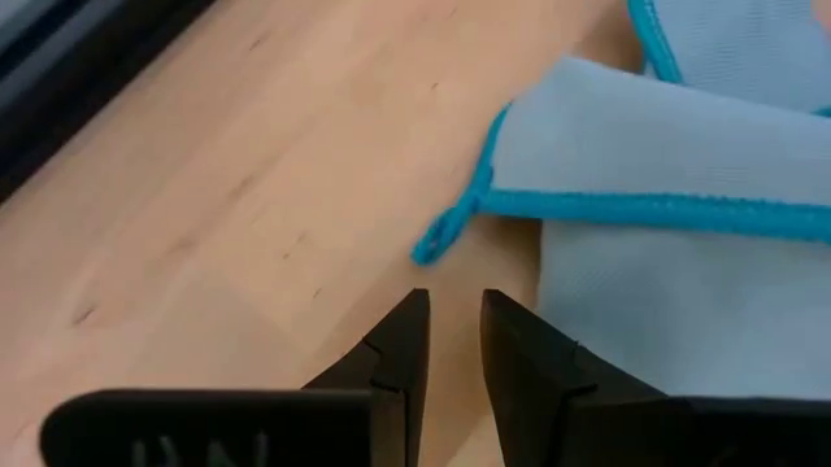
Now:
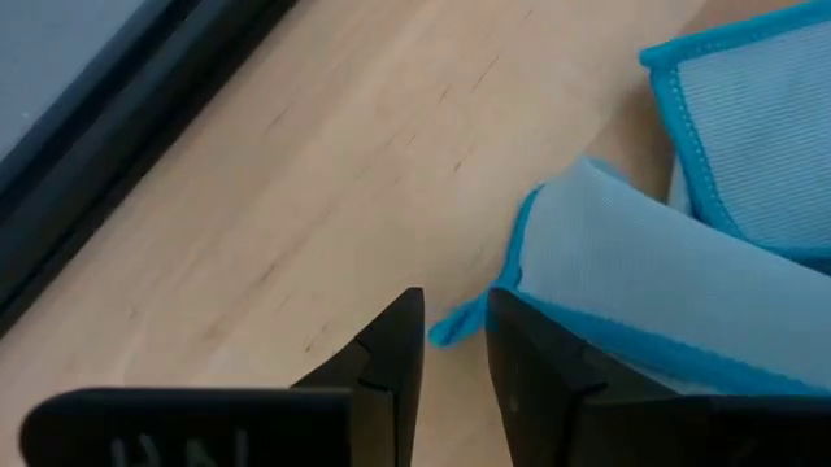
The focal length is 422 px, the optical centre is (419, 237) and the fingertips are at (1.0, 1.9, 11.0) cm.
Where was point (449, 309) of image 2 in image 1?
[429, 217]
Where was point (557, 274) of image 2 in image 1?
[536, 164]
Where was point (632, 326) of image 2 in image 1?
[626, 192]
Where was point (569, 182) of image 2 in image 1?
[551, 79]
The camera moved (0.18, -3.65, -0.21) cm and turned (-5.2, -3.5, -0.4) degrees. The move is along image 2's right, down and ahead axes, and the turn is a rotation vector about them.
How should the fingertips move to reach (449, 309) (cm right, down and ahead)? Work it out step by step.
Match in image 1: (429, 217)
Lens distortion: small
With the camera's turn undone = (429, 217) rotated by (5.2, 3.5, 0.4) degrees = (455, 178)
Parallax in y = 178 - 309 = -131 px
Pixels from centre = 178 - 237 = -59 px
Depth = (focal length × move down - pixels from centre × move ahead) / parallax = (422 × (-3.65) - (-59) × (-0.21)) / (-131) = (-1540.3 - 12.39) / (-131) = -1552.69 / (-131) = 11.9 cm
Right of the camera = (x - centre x) × depth / focal length = (449 - 419) × 11.9 / 422 = 0.8 cm
Down from the camera = (y - centre y) × depth / focal length = (309 - 237) × 11.9 / 422 = 2.0 cm
From the fingertips = (right, down, depth) - fingertips = (0.8, 2.0, 11.9) - (1.0, 1.9, 11.0) = (-0.2, 0.1, 0.9) cm
Between the fingers? maybe
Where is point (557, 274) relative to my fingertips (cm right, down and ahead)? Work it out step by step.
Match in image 1: (536, 164)
Lens distortion: small
With the camera's turn undone = (536, 164) rotated by (5.2, 3.5, 0.4) degrees = (568, 123)
Parallax in y = 123 - 274 = -151 px
Pixels from centre = 123 - 237 = -114 px
Depth = (focal length × move down - pixels from centre × move ahead) / parallax = (422 × (-3.65) - (-114) × (-0.21)) / (-151) = (-1540.3 - 23.94) / (-151) = -1564.24 / (-151) = 10.4 cm
Right of the camera = (x - centre x) × depth / focal length = (557 - 419) × 10.4 / 422 = 3.4 cm
Down from the camera = (y - centre y) × depth / focal length = (274 - 237) × 10.4 / 422 = 0.9 cm
From the fingertips = (right, down, depth) - fingertips = (3.4, 0.9, 10.4) - (1.0, 1.9, 11.0) = (2.4, -1.0, -0.6) cm
Between the fingers? maybe
